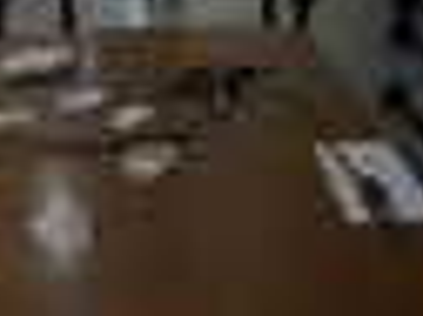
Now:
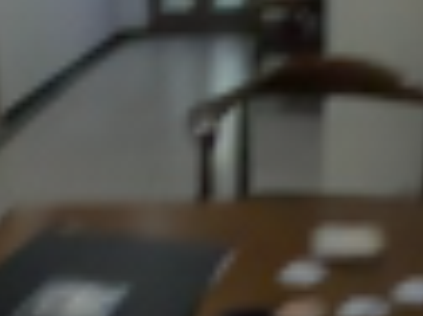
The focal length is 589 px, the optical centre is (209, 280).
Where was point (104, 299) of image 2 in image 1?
out of view
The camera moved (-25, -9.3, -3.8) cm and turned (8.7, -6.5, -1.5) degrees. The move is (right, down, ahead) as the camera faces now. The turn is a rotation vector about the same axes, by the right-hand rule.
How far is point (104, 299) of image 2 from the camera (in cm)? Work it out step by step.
Same point in image 1: out of view, so can't triangulate
Depth by eye ≈ 53.7 cm
